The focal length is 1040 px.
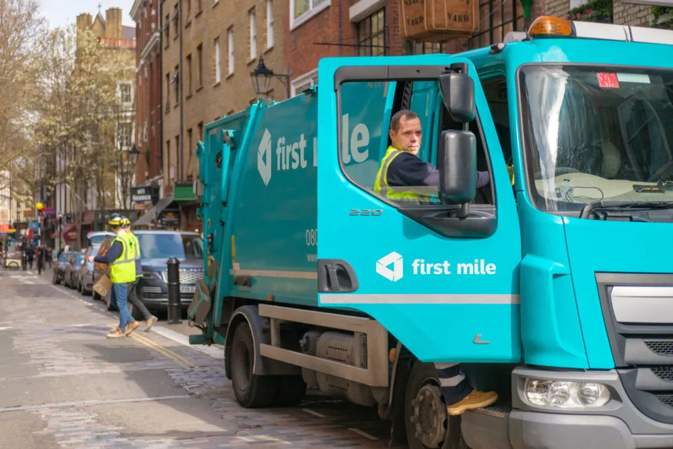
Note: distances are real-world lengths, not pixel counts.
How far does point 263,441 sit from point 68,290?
27.6m

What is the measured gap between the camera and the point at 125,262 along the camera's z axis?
53.5 ft

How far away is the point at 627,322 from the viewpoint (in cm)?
529

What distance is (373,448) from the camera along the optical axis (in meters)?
7.55

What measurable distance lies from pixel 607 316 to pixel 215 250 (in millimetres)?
5721

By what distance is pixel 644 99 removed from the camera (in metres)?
6.03

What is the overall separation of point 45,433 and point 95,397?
188 centimetres

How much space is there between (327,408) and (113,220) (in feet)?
26.7

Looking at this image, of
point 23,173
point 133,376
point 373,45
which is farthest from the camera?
point 23,173

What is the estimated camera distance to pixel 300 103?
8.16m

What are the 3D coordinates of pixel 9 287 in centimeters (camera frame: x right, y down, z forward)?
(-1165, 223, 3716)

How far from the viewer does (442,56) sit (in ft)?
19.3

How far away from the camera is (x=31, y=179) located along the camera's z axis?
73625mm

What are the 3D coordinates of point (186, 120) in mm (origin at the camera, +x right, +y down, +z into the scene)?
(-6116, -4233, 42656)

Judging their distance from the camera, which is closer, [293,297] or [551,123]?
[551,123]

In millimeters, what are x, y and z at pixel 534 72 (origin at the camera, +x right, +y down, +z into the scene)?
(1098, -842, 5785)

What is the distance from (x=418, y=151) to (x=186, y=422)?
3.58 m

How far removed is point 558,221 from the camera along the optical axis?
17.6ft

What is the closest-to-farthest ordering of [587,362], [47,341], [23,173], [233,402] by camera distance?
[587,362] → [233,402] → [47,341] → [23,173]

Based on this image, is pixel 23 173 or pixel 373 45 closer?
pixel 373 45

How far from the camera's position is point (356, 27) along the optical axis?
78.5 feet

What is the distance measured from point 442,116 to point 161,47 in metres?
44.4

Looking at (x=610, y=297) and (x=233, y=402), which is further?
(x=233, y=402)
